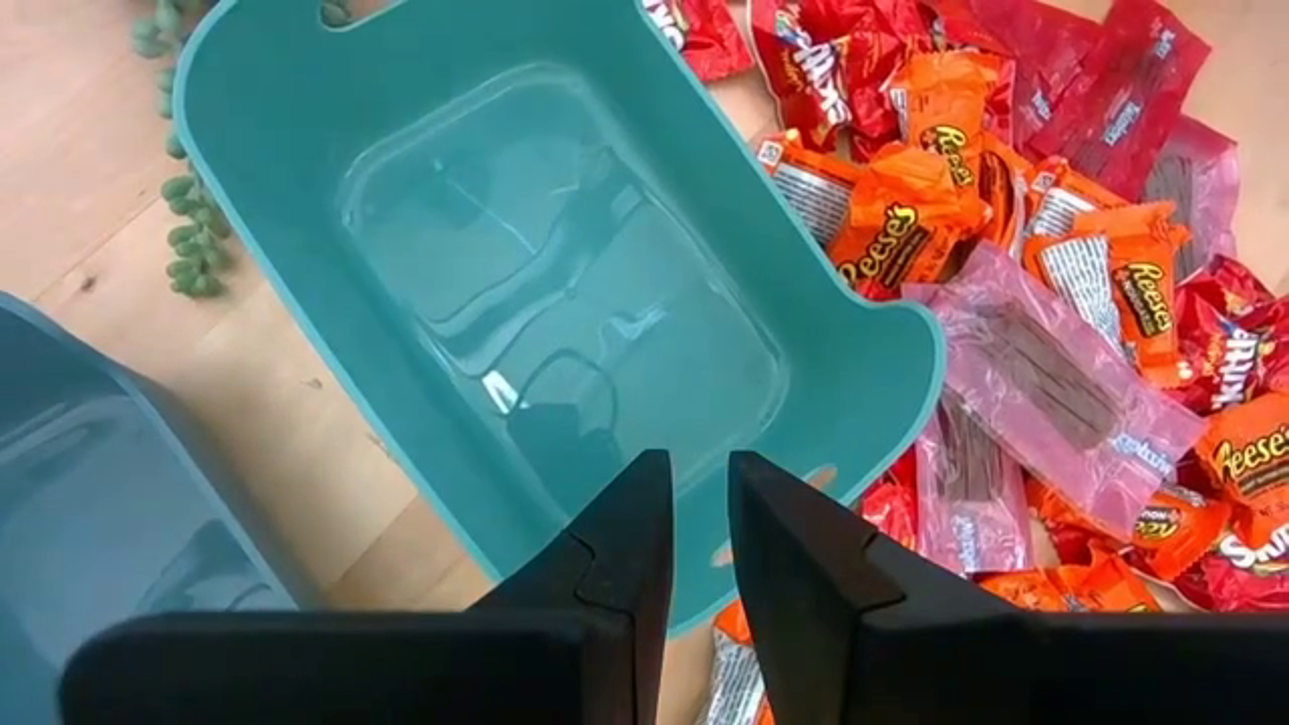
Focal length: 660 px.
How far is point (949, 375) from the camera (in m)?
0.25
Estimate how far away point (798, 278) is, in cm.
23.2
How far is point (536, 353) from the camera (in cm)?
24.6
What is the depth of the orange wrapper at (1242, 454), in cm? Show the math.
Physical size ≈ 5.5 cm
Edge pixels: (1242, 405), (1242, 538)
Apparent size = 538 - 405 = 133 px
Distance from the camera = focal length * physical size / apparent size = 660 * 5.5 / 133 = 27.3 cm
